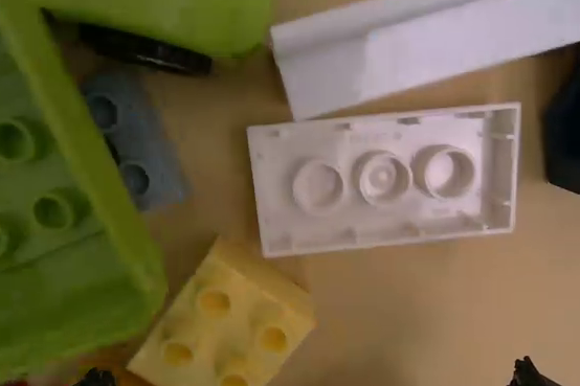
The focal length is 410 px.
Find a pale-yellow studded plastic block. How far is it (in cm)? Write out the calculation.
Pixel: (239, 317)
Edge pixels: (175, 300), (276, 372)
Span in the image = √((276 - 175)² + (372 - 300)²) = 124 px
Actual span ≈ 3.2 cm
Distance = focal length × actual span / span in the image = 410 × 3.2 / 124 = 10.6 cm
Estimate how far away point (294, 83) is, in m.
0.07
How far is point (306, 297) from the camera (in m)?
0.12
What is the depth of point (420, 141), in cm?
10.1
